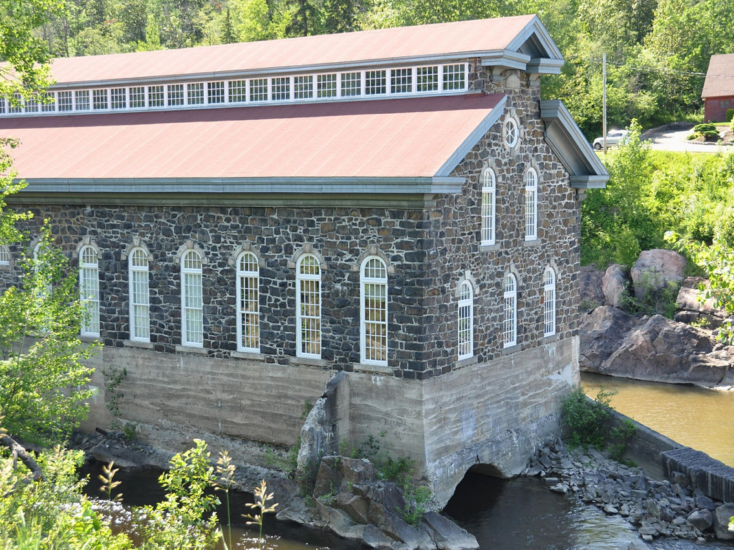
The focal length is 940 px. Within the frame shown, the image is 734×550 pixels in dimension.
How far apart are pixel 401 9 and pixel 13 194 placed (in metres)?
29.0

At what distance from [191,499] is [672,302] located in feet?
95.4

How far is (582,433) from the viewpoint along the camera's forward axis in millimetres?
24784

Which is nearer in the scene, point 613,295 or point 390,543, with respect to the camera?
point 390,543

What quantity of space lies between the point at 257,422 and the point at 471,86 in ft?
31.1

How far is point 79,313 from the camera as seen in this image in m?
19.7

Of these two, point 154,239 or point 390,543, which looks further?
point 154,239

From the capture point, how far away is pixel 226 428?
22771 mm

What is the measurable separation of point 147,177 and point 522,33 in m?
9.80

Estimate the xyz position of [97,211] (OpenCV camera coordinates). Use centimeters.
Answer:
(-699, -164, 2424)

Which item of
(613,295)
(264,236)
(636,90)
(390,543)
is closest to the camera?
(390,543)

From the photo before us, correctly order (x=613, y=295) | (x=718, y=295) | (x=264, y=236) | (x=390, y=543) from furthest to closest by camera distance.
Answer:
(x=613, y=295)
(x=264, y=236)
(x=390, y=543)
(x=718, y=295)

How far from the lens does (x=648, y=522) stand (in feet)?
65.6

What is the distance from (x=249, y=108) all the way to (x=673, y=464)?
14282 millimetres

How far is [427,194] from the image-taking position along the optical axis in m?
19.4

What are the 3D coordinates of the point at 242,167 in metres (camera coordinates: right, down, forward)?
(-2.95, -2.55, 22.21)

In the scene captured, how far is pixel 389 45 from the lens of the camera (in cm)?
2396

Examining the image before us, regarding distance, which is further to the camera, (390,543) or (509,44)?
(509,44)

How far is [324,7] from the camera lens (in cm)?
5902

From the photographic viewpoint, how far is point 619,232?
4197 centimetres

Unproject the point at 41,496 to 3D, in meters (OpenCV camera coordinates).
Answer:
(-3.67, 2.50, 10.57)

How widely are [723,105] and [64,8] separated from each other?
48.6 m

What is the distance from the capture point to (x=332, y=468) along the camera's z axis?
63.4ft
